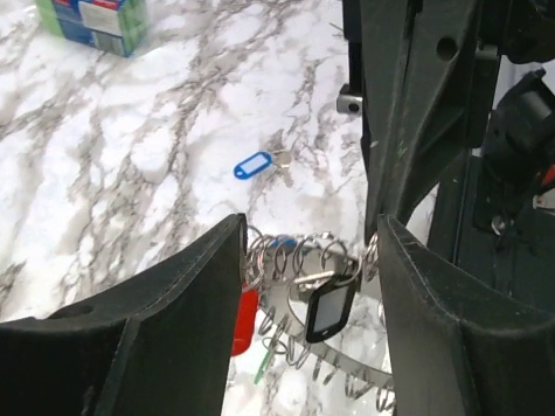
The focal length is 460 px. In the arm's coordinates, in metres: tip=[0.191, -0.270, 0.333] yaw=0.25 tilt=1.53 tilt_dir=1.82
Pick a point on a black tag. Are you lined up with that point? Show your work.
Black tag: pixel (331, 302)
Going straight down, the gripper lands at: (271, 410)
Offset right in the picture ~ 0.012 m
Offset up in the picture ~ -0.010 m, after correcting for the viewing angle (in raw pixels, the point is above the landing spot)
Picture right, in the arm's axes = (cos(yaw), sin(yaw)) = (cos(0.25), sin(0.25)) = (0.969, 0.247)
Picture up, in the arm's axes = (-sin(yaw), cos(yaw)) = (-0.247, 0.969)
Move = offset right * picture right + offset up * picture up = 0.012 * (0.969, 0.247) + (-0.010) * (-0.247, 0.969) = (0.014, -0.007) m
New position = tip + move = (0.191, -0.270) + (0.014, -0.007) = (0.205, -0.277) m
Length of the move = sqrt(0.014**2 + (-0.007)**2) = 0.016 m
Lined up (within 0.02 m)? 0.016 < 0.02, so yes
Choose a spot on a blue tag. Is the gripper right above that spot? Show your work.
Blue tag: pixel (250, 167)
Going straight down, the gripper lands at: (271, 410)
Offset right in the picture ~ -0.045 m
Offset up in the picture ~ 0.253 m
Picture right, in the arm's axes = (cos(yaw), sin(yaw)) = (cos(0.25), sin(0.25)) = (0.969, 0.247)
Picture up, in the arm's axes = (-sin(yaw), cos(yaw)) = (-0.247, 0.969)
Move = offset right * picture right + offset up * picture up = -0.045 * (0.969, 0.247) + 0.253 * (-0.247, 0.969) = (-0.106, 0.234) m
New position = tip + move = (0.191, -0.270) + (-0.106, 0.234) = (0.085, -0.036) m
Length of the move = sqrt((-0.106)**2 + 0.234**2) = 0.257 m
Lined up (within 0.02 m)? 0.257 >= 0.02, so no
